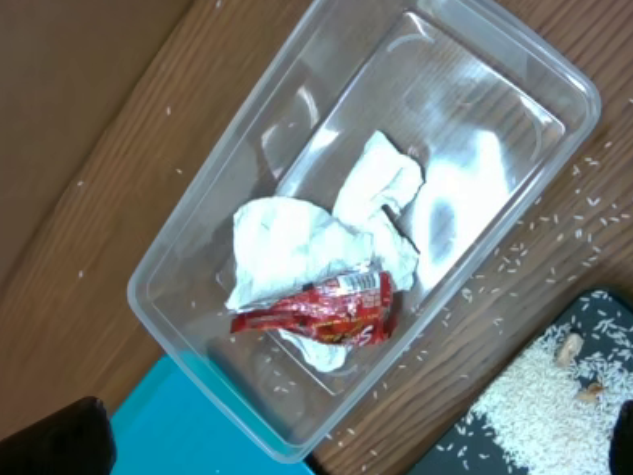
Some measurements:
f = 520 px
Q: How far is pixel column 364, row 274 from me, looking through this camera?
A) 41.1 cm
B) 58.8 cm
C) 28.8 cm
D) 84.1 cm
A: A) 41.1 cm
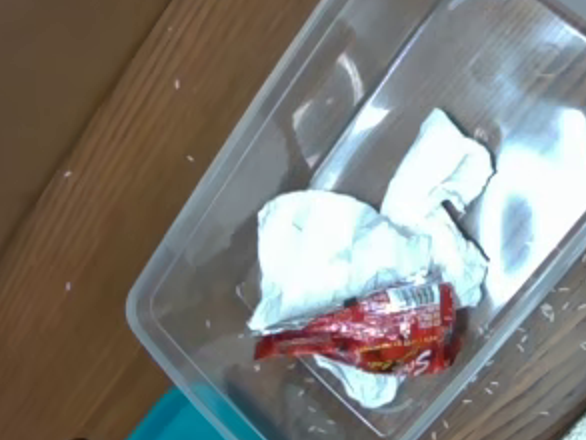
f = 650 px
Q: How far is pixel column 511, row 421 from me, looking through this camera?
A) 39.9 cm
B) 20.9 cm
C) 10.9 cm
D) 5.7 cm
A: A) 39.9 cm
